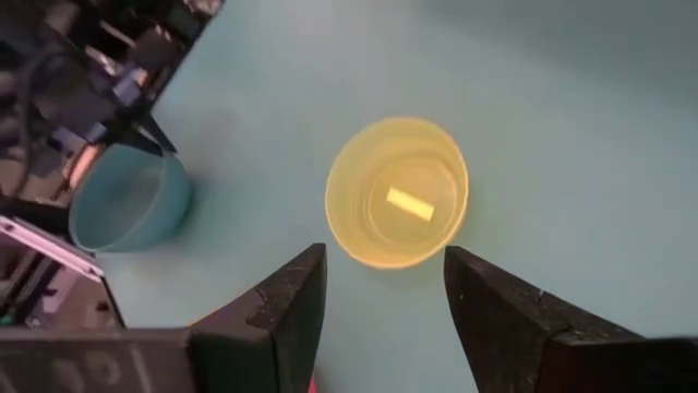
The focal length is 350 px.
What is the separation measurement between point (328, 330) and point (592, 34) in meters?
0.339

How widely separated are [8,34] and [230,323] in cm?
38.4

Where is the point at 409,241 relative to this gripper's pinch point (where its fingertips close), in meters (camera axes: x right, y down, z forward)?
(0.037, 0.018, 0.190)

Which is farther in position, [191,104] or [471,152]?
[191,104]

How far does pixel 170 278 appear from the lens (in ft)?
1.483

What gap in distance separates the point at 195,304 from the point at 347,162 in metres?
0.263

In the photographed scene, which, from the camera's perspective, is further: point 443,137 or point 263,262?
point 263,262

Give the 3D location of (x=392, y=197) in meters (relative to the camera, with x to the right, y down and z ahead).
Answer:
(0.036, -0.002, 0.321)

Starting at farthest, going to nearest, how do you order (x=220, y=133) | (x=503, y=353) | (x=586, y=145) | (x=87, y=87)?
(x=220, y=133)
(x=87, y=87)
(x=586, y=145)
(x=503, y=353)

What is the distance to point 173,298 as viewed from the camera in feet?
1.435

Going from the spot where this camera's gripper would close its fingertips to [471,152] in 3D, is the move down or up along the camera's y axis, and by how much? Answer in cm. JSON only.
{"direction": "up", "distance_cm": 5.9}

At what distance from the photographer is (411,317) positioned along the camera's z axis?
0.291 meters

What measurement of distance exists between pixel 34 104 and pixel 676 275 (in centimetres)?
51.9

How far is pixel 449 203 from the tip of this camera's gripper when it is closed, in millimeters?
197

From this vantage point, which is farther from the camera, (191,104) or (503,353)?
(191,104)

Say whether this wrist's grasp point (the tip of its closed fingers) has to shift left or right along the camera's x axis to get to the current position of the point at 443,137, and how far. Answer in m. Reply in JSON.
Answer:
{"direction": "right", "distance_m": 0.060}

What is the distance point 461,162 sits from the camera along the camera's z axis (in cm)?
25.4

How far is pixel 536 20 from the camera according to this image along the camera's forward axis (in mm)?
315

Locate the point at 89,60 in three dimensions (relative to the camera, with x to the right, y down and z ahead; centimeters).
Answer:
(-24.3, -12.8, 32.2)

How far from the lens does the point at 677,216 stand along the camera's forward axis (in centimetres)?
22.8

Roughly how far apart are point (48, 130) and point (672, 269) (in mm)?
519

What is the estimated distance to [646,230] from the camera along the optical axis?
233 millimetres

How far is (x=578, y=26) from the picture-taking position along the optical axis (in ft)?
0.968

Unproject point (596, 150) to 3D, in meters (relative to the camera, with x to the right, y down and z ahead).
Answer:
(0.182, -0.036, 0.262)

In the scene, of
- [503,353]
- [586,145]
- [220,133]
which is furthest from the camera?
[220,133]

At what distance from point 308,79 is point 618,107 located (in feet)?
1.047

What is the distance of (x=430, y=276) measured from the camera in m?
0.293
